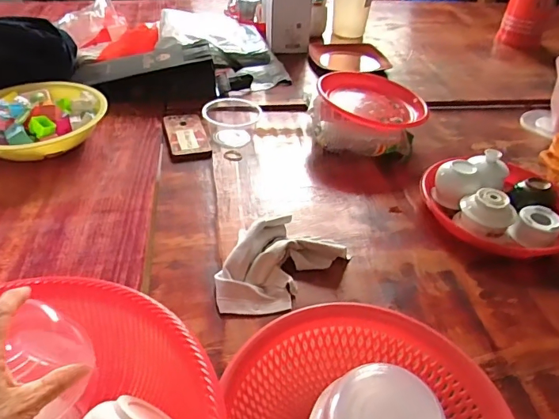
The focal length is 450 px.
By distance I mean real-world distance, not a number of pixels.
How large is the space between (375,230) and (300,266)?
15.4 centimetres

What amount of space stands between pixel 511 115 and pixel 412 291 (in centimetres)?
63.5

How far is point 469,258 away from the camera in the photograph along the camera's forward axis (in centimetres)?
68.6

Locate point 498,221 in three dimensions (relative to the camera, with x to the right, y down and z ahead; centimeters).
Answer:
(32.8, 1.8, 67.7)

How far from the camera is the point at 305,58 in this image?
1.219 meters

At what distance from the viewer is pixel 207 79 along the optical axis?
1.010 m

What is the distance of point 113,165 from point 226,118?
265 mm

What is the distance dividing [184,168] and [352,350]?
466 millimetres

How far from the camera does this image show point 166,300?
595 millimetres

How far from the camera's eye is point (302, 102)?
1012mm

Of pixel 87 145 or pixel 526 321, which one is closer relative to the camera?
pixel 526 321

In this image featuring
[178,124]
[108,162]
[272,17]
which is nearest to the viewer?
[108,162]

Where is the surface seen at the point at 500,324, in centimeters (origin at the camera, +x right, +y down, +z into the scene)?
(28.5, 14.9, 58.3)

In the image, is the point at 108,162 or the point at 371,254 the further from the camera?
the point at 108,162

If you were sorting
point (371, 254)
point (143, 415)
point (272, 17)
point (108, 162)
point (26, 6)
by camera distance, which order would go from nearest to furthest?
point (143, 415) < point (371, 254) < point (108, 162) < point (272, 17) < point (26, 6)

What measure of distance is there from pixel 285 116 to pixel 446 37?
0.694m

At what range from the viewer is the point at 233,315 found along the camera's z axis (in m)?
0.574

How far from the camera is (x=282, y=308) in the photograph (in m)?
0.589

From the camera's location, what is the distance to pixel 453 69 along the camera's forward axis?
3.817ft

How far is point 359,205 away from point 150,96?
54.2 cm

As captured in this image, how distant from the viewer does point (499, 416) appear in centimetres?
40.3

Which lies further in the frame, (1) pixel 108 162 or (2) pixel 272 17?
(2) pixel 272 17

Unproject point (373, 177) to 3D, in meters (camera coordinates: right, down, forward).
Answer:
(0.171, -0.058, 0.822)
